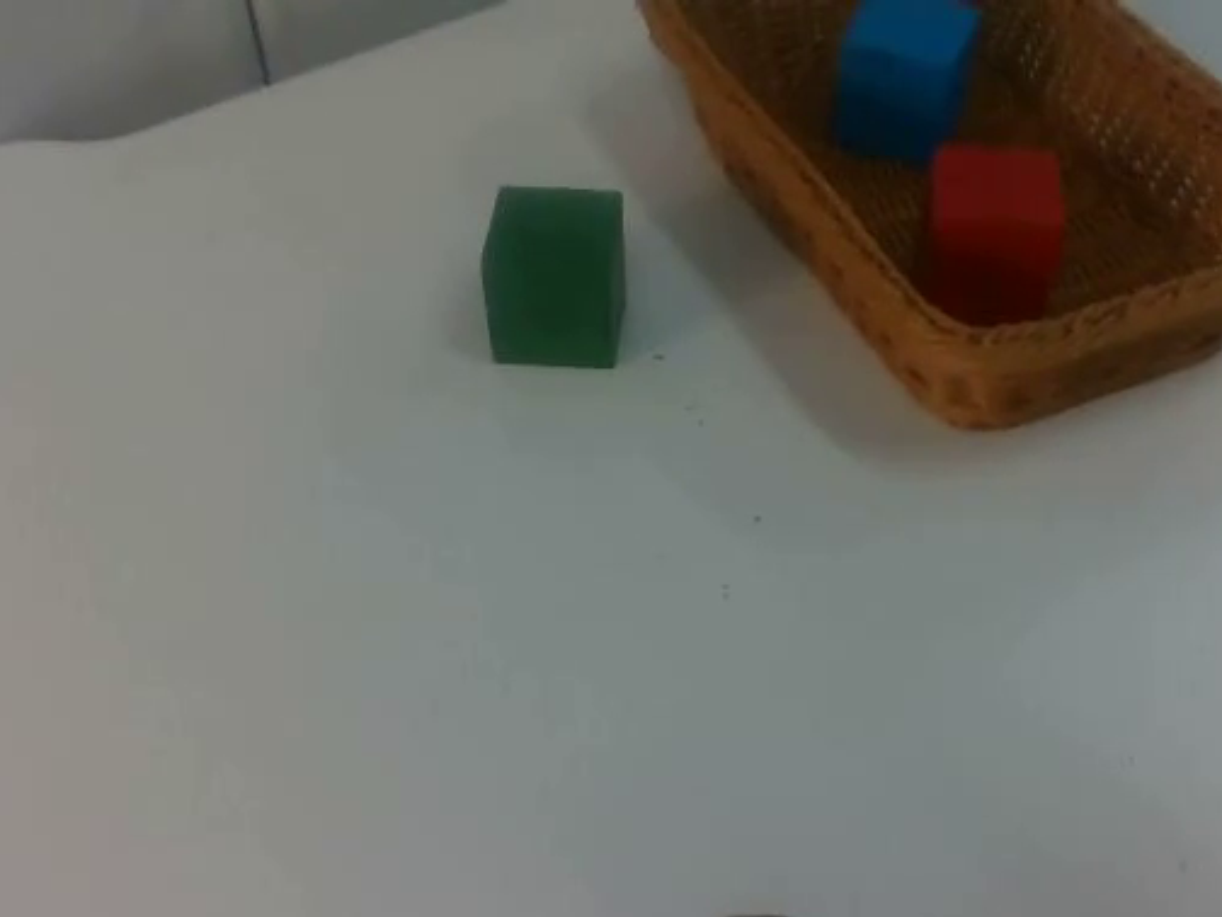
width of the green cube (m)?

0.054 m

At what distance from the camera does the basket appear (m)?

0.556 m

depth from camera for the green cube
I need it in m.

0.558 m

